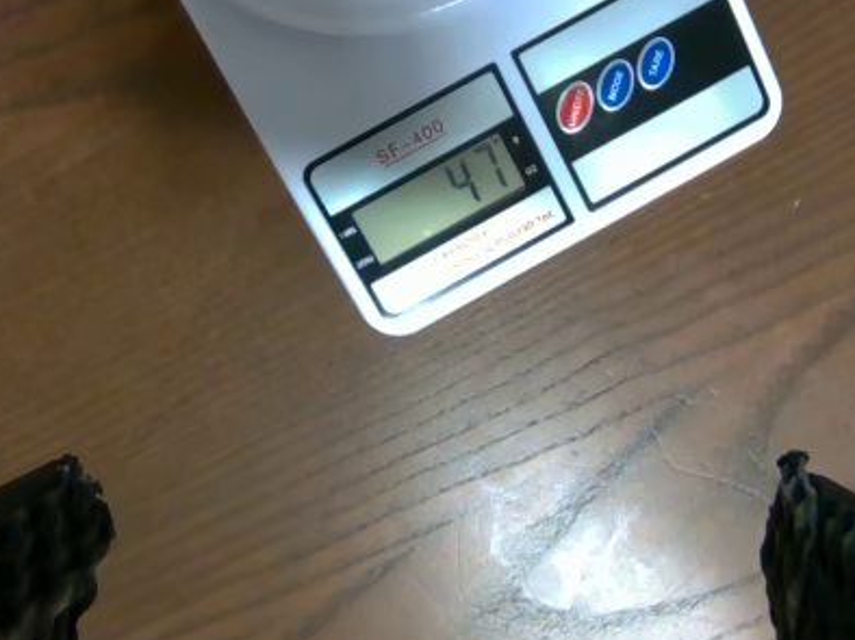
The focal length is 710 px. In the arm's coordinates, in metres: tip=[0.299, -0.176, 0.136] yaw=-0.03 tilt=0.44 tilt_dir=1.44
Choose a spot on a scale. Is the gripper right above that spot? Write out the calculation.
Scale: at (495, 68)
Where the gripper would land: (418, 354)
Error right in the picture ≈ 0.022 m
Error up in the picture ≈ 0.091 m
Picture right, in the arm's axes = (cos(yaw), sin(yaw)) = (cos(-0.03), sin(-0.03)) = (1.000, -0.030)
Picture up, in the arm's axes = (-sin(yaw), cos(yaw)) = (0.030, 1.000)
Move = error right * picture right + error up * picture up = 0.022 * (1.000, -0.030) + 0.091 * (0.030, 1.000) = (0.025, 0.090) m
Goal = tip + move = (0.299, -0.176) + (0.025, 0.090) = (0.324, -0.086) m
Distance to move = sqrt(0.025^2 + 0.090^2) = 0.093 m
Lined up (within 0.02 m)? 0.093 >= 0.02, so no
